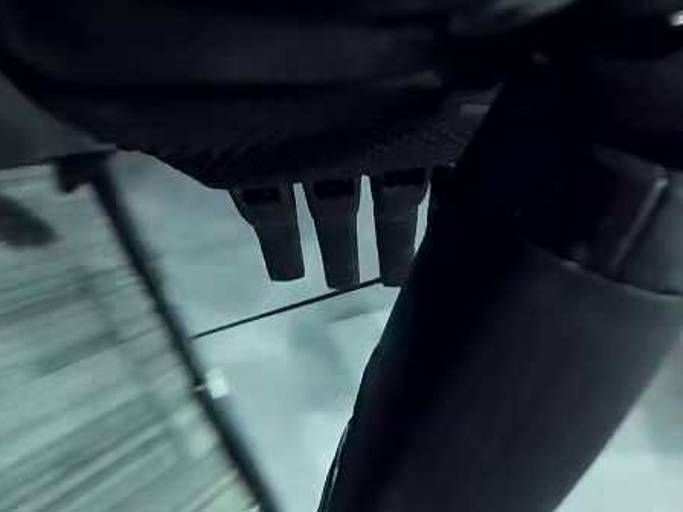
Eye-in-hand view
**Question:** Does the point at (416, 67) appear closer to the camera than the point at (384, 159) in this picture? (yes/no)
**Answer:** yes

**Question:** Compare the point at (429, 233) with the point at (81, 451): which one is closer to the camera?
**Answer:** the point at (429, 233)

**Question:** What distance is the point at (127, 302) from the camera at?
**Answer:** 709 millimeters

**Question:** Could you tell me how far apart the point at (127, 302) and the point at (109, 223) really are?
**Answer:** 120 millimeters

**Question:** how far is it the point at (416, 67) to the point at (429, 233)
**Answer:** 23 millimeters

